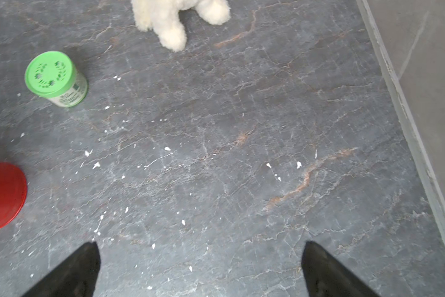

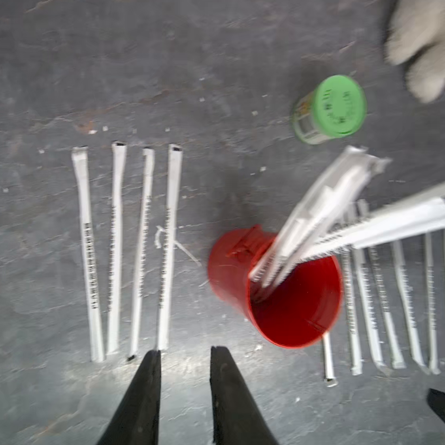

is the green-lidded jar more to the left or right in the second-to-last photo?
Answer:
left
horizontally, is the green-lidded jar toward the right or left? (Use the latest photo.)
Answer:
right
